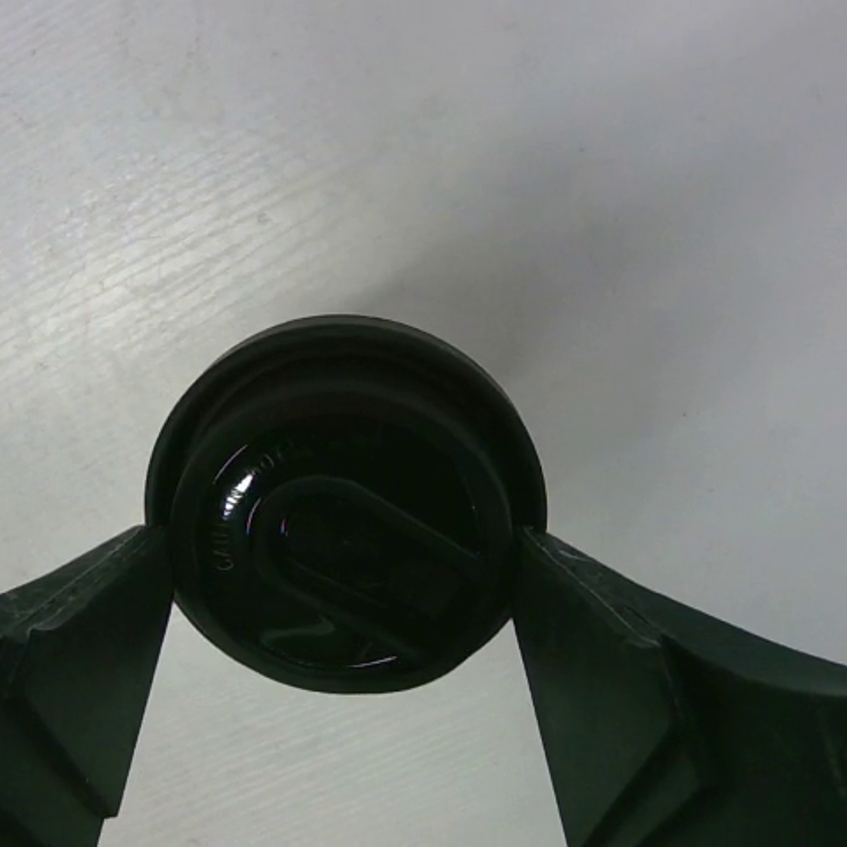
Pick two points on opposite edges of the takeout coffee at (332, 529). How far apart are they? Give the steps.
Real span ≈ 8.2 cm
Endpoints: (274, 680), (411, 328)
Span in the image = sqrt((411 - 274)^2 + (680 - 328)^2) = 378 px
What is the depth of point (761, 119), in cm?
21.6
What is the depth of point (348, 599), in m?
0.144
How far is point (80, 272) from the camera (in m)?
0.233
